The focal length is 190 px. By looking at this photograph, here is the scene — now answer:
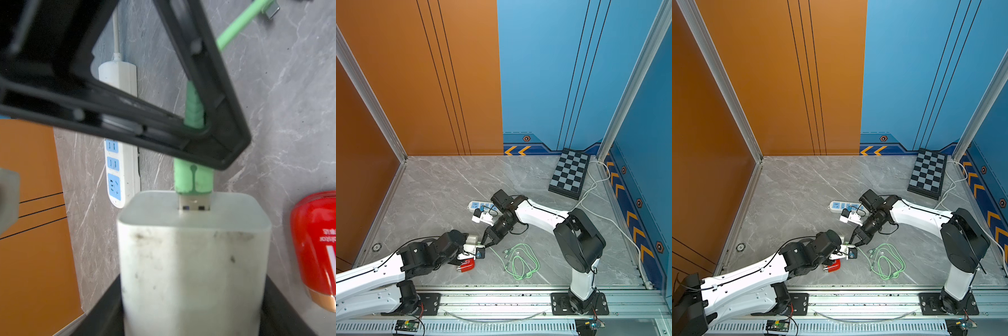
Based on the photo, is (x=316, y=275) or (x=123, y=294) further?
(x=316, y=275)

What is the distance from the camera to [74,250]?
60.0cm

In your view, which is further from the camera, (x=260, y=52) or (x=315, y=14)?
(x=260, y=52)

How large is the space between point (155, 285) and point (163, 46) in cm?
22.3

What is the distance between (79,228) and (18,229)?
159 millimetres

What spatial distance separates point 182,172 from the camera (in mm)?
68

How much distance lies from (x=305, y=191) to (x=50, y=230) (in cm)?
65.8

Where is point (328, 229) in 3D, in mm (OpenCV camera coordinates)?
(97, 35, 102)

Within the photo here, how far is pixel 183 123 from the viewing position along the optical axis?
0.061m

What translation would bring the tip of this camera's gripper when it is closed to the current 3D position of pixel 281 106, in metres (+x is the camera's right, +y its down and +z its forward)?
(0.075, -0.094, 0.041)

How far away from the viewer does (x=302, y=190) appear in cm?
13.4

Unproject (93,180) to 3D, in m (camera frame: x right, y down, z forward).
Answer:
(-0.152, 0.023, 0.419)

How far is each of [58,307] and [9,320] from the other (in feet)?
0.360

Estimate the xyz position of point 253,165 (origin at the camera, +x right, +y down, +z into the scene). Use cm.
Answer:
(7.7, -0.2, 16.0)

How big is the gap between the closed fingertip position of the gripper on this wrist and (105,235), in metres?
0.366

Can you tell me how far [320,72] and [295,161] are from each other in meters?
0.060

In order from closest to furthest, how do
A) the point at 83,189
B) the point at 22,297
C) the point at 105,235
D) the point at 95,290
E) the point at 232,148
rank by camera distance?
the point at 232,148
the point at 105,235
the point at 83,189
the point at 95,290
the point at 22,297

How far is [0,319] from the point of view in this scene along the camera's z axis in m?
0.540

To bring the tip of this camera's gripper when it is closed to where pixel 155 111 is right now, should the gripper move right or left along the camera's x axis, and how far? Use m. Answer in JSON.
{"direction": "left", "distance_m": 0.017}

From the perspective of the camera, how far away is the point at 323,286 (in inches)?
4.18

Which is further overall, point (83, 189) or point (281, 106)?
point (83, 189)

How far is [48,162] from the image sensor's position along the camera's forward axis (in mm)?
585

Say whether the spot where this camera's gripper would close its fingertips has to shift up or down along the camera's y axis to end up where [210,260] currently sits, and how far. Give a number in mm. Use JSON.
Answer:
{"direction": "up", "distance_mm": 20}

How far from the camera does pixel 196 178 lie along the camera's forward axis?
6.8 centimetres

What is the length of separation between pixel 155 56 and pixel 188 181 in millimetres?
204

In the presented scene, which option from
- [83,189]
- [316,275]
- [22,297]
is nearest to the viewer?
[316,275]

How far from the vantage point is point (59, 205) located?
24.02 inches
